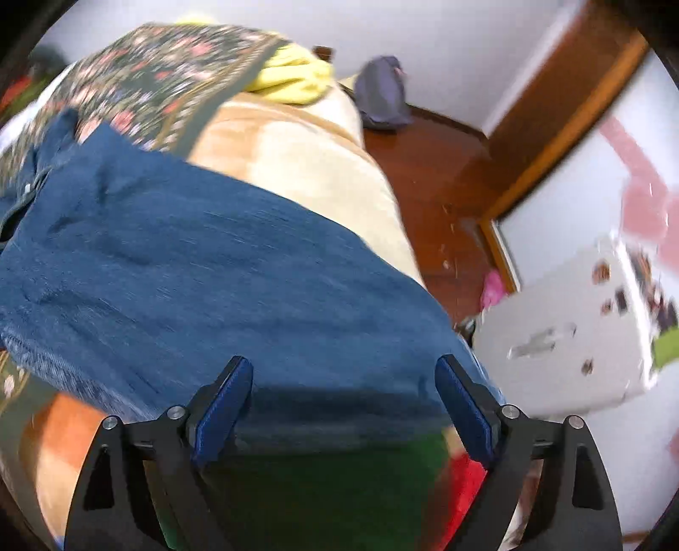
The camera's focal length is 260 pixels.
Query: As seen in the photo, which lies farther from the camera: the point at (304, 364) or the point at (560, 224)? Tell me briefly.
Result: Farther: the point at (560, 224)
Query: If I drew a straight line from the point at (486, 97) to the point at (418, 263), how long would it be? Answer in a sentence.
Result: I'd say 156 cm.
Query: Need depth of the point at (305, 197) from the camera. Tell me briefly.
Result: 19 cm.
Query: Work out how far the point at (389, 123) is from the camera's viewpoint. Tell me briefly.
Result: Approximately 118 cm.
